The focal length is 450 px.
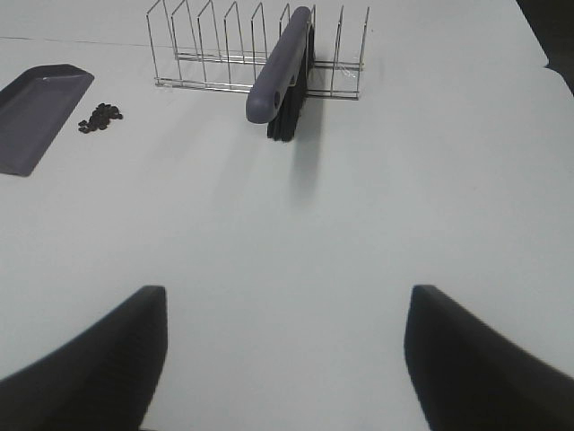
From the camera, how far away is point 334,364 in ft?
1.209

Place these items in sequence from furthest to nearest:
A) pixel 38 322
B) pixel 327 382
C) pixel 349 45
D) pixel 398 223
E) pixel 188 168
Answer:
pixel 349 45 > pixel 188 168 > pixel 398 223 > pixel 38 322 > pixel 327 382

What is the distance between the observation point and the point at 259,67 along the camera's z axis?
2.300 feet

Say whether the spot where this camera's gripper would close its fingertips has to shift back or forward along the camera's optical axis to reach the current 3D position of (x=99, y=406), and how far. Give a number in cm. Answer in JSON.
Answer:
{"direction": "back", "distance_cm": 4.1}

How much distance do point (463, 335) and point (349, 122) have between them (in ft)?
1.724

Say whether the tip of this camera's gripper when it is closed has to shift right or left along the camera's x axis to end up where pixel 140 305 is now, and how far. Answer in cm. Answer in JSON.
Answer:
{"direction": "left", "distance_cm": 3.4}

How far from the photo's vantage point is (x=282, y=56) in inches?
18.90

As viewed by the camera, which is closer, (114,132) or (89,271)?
(89,271)

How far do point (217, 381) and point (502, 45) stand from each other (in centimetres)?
67.9

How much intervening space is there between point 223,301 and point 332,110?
32.0 centimetres

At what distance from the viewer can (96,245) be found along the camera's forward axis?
1.499 ft

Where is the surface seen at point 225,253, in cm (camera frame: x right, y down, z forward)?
(-6.2, 5.4, 44.7)

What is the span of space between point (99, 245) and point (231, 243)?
0.440 feet

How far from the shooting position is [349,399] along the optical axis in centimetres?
35.0

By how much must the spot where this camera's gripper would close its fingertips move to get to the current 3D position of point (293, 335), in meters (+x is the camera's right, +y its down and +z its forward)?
(0.005, 0.085, 0.266)

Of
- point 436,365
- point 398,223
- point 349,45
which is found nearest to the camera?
point 436,365

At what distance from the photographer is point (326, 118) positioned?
603 millimetres

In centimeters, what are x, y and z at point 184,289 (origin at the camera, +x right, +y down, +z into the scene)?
(-9.6, 8.4, 41.9)

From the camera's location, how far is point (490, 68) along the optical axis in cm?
68.7

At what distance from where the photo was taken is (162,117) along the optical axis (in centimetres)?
61.0

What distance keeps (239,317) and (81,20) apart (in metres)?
0.679

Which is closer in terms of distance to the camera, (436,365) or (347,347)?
(436,365)

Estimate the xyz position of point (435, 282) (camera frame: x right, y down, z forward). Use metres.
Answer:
(0.138, 0.077, 0.421)

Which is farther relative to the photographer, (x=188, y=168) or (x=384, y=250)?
(x=188, y=168)

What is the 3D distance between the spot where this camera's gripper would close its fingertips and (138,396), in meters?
0.041

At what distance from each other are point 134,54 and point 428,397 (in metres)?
0.736

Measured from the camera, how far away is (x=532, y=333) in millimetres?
385
